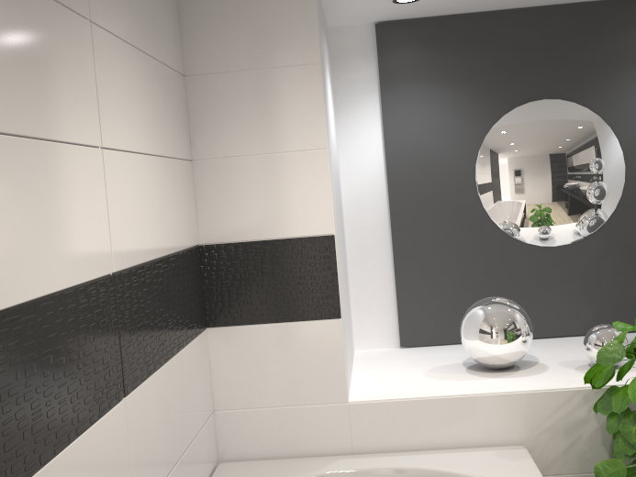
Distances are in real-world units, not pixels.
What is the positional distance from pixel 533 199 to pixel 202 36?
61.0 inches

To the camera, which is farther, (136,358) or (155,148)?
(155,148)

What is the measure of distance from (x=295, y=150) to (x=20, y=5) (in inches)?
52.2

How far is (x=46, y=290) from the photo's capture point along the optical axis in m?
1.44

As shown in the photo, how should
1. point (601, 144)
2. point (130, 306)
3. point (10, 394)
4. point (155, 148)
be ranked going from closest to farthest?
point (10, 394) < point (130, 306) < point (155, 148) < point (601, 144)

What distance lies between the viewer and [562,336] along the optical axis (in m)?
3.48

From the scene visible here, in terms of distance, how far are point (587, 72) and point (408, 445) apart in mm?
1738

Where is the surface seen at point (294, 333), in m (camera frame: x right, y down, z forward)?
(-0.08, 0.31, 2.70)

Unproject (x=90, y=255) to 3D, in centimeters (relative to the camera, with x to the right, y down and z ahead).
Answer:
(-47, 3, 167)

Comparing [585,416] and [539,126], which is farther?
[539,126]

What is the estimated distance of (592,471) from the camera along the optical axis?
266 cm

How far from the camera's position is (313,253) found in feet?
8.78

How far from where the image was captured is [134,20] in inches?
83.6

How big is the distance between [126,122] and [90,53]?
10.0 inches

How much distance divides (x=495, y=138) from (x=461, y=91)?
0.24 meters

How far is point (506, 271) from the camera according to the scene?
136 inches

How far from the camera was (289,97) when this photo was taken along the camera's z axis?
265 centimetres

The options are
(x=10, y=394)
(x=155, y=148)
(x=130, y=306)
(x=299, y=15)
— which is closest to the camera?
(x=10, y=394)

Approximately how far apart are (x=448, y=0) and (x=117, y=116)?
168cm

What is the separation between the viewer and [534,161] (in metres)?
3.36

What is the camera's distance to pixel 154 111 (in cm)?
226

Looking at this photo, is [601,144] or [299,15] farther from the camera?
[601,144]

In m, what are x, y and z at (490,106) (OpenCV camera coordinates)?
(0.73, -0.55, 3.41)
